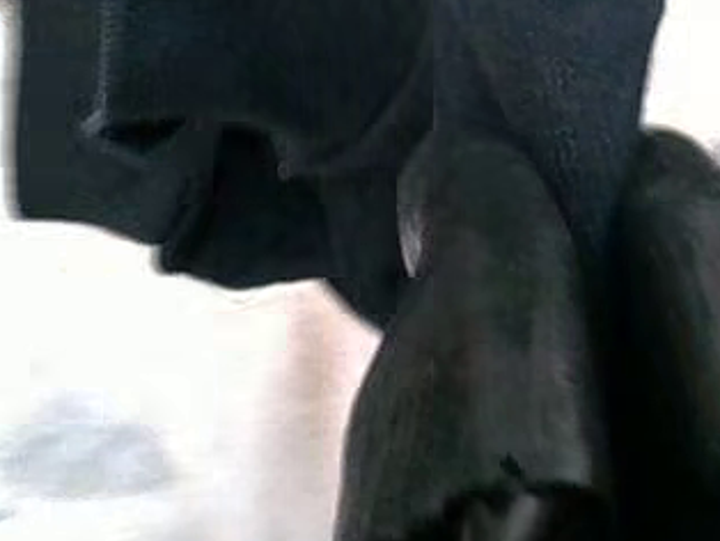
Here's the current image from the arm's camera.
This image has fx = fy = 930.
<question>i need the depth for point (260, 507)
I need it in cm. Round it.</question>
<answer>80</answer>
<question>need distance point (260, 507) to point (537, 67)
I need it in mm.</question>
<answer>765</answer>
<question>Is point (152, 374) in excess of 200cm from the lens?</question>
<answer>no</answer>
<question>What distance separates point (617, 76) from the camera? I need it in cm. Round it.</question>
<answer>7</answer>
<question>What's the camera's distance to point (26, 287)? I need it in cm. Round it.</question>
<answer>90</answer>
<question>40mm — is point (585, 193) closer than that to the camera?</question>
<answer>no</answer>
